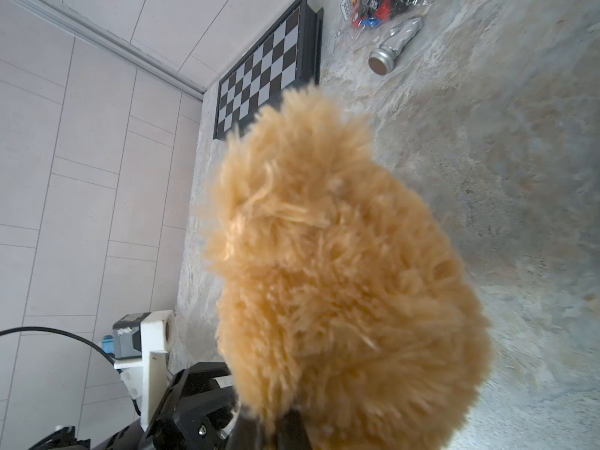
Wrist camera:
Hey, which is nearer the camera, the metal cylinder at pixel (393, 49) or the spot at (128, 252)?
the metal cylinder at pixel (393, 49)
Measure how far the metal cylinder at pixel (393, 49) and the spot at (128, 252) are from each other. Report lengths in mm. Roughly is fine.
668 mm
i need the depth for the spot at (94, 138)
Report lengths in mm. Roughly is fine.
564 mm
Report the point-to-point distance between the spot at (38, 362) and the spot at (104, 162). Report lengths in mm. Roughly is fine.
452 mm
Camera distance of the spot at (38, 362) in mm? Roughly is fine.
460 mm
